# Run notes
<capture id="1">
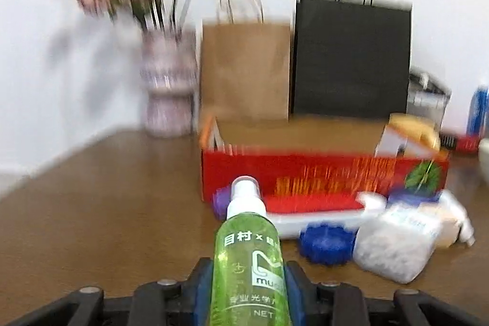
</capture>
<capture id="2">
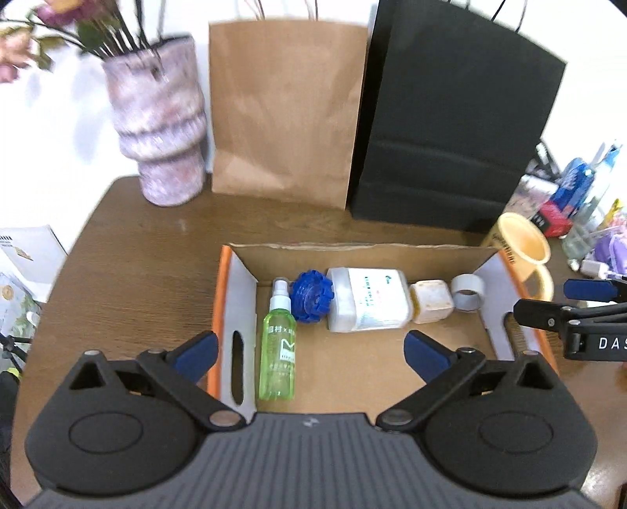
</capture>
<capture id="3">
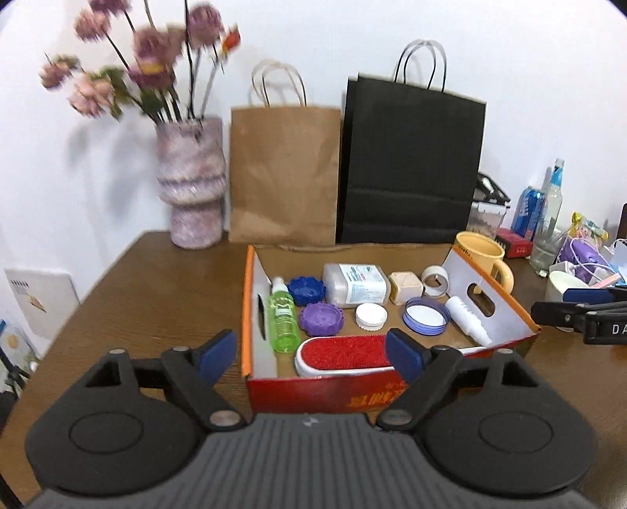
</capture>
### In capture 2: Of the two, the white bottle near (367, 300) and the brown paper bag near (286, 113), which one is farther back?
the brown paper bag

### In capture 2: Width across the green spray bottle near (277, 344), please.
3.3 cm

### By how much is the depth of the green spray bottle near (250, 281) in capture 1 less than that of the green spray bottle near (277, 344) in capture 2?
12.4 cm

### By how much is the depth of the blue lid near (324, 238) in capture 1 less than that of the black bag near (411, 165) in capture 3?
15.0 cm

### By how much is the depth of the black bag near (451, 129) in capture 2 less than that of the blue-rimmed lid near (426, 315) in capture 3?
7.7 cm

